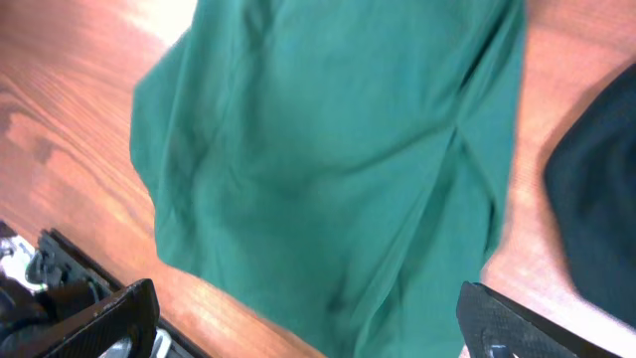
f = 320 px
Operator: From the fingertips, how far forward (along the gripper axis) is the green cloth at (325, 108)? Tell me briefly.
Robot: Something like 11.2 in.
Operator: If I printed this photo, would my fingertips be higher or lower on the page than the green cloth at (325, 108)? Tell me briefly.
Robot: In the photo, the fingertips appear lower than the green cloth at (325, 108).
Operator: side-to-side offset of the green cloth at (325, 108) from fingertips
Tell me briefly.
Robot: Around 0.4 in to the right.
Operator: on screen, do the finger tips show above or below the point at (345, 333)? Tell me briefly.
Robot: In the picture, the finger tips are above the point at (345, 333).
